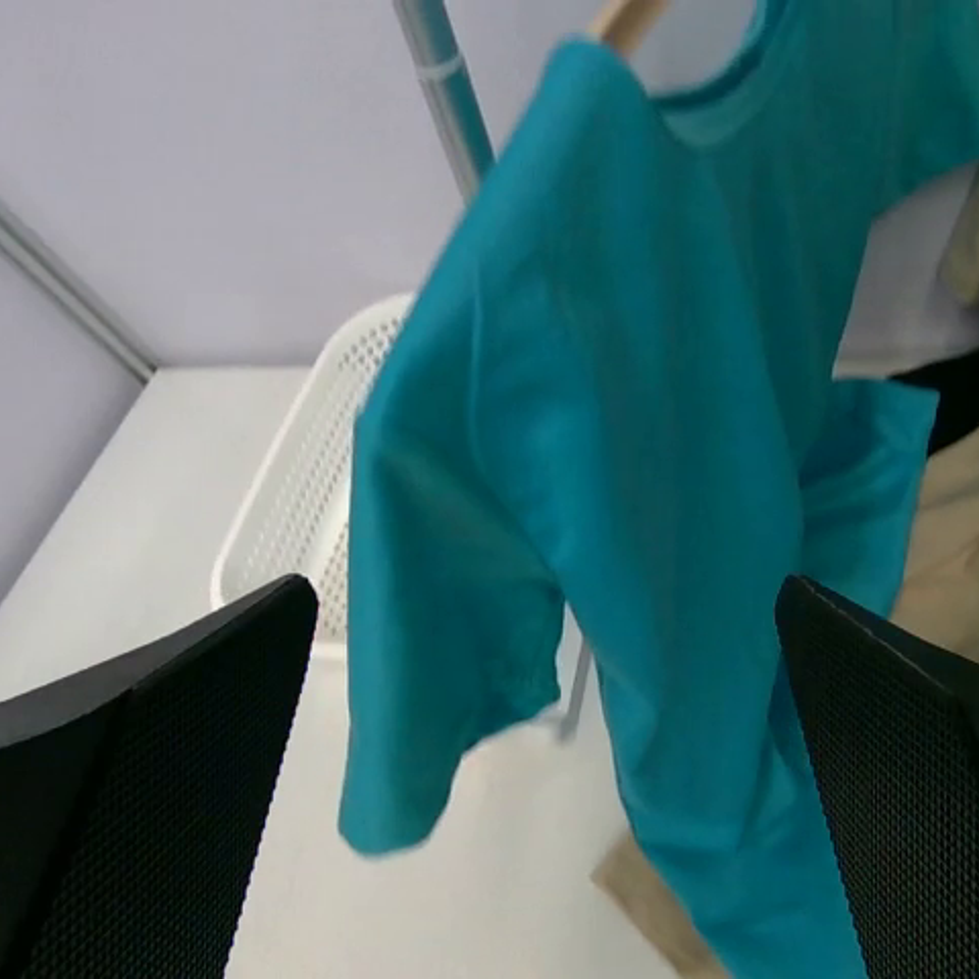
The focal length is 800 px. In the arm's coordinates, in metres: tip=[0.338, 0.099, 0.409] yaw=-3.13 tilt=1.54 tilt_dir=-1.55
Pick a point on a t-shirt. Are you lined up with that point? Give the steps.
T-shirt: pixel (596, 417)
Where the gripper would land if lowered vertically: (770, 919)
Error right in the picture ~ -0.001 m
Error up in the picture ~ 0.087 m
Picture right, in the arm's axes = (cos(yaw), sin(yaw)) = (cos(-3.13), sin(-3.13)) = (-1.000, -0.012)
Picture up, in the arm's axes = (-sin(yaw), cos(yaw)) = (0.012, -1.000)
Move = error right * picture right + error up * picture up = -0.001 * (-1.000, -0.012) + 0.087 * (0.012, -1.000) = (0.002, -0.087) m
New position = tip + move = (0.338, 0.099) + (0.002, -0.087) = (0.340, 0.012) m
Distance to move = sqrt(0.002**2 + (-0.087)**2) = 0.087 m
Lined up (within 0.02 m)? 0.087 >= 0.02, so no
